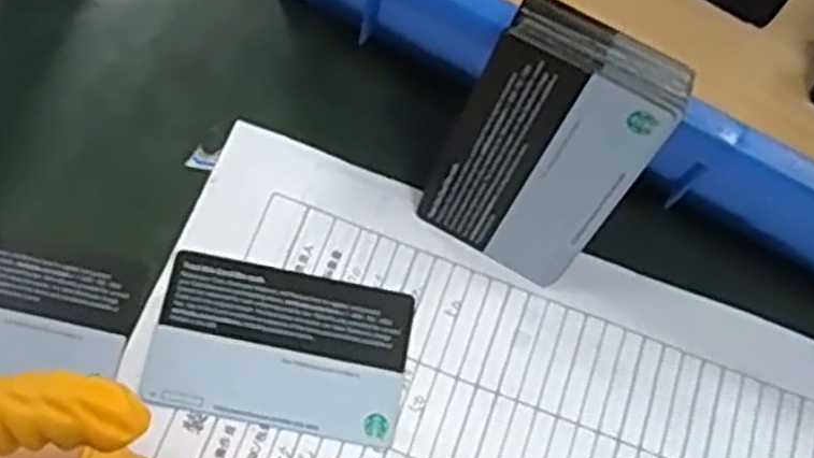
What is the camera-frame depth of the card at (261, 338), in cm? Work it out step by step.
Edge pixels: (155, 326), (405, 375)
Physical span across the line of sight ≈ 8.6 cm
Span in the image = √((405 - 155)² + (375 - 326)²) = 255 px
Focal length ≈ 850 px
Distance from the camera = focal length · physical span / span in the image = 850 · 8.6 / 255 = 28.7 cm
